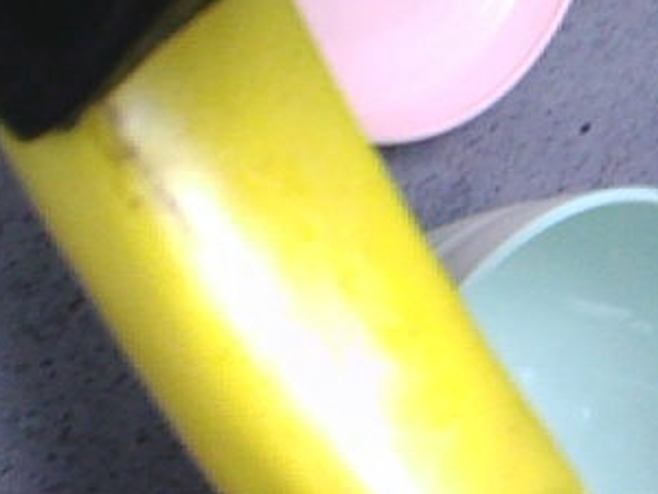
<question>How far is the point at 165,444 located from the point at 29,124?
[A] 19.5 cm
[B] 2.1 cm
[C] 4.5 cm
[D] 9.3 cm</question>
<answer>A</answer>
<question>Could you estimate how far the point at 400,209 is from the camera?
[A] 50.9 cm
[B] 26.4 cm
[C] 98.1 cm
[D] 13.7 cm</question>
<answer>D</answer>
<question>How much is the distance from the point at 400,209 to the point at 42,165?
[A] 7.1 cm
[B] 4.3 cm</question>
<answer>B</answer>
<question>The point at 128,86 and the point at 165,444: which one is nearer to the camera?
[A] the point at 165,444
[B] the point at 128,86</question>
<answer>B</answer>
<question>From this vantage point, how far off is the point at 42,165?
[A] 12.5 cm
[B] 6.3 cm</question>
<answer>A</answer>
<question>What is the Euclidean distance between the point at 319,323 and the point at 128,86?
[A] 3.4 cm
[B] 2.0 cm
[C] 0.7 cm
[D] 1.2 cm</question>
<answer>A</answer>
